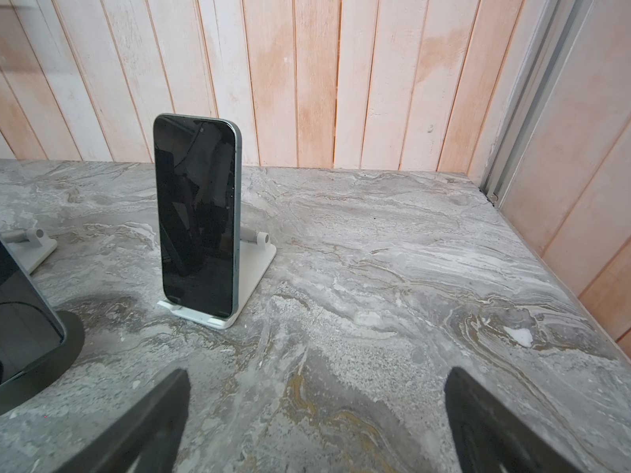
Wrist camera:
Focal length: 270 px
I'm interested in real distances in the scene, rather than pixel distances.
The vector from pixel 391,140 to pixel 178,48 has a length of 36.7 cm.
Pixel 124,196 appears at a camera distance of 41.5 cm.
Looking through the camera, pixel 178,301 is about 23.3 cm away.
